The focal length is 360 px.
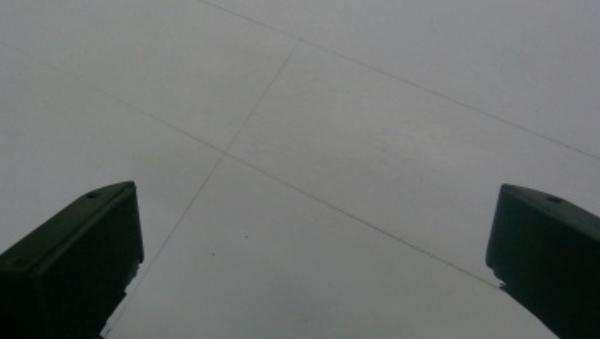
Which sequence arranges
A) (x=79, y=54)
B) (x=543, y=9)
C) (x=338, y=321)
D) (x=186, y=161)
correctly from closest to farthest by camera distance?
(x=338, y=321)
(x=186, y=161)
(x=79, y=54)
(x=543, y=9)

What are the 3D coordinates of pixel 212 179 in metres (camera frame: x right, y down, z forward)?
(-0.049, 0.005, 0.195)

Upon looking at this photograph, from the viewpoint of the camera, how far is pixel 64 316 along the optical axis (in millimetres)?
60

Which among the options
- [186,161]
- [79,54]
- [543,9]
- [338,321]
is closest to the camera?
[338,321]

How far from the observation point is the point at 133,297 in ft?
0.56

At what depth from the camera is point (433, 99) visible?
0.720ft

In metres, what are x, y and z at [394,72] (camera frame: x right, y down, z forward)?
(0.058, -0.060, 0.226)

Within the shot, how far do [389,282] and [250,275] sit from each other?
0.07 meters

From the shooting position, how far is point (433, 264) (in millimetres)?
181

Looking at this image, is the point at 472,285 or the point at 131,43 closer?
the point at 472,285

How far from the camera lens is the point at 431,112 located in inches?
8.49

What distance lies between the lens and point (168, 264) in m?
0.18

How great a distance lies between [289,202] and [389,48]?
0.12 metres

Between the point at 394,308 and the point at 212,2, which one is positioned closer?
the point at 394,308

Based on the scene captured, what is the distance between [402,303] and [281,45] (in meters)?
0.17

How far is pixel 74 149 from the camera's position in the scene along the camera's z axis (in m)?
0.20

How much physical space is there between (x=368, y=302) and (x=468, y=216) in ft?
0.23

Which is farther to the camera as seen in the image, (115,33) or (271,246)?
(115,33)

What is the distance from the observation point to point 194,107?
213 mm

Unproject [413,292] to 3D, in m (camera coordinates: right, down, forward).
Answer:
(0.055, 0.060, 0.176)

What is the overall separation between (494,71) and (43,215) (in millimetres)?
277

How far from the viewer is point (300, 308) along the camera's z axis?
0.17 metres

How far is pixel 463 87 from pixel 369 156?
76 millimetres
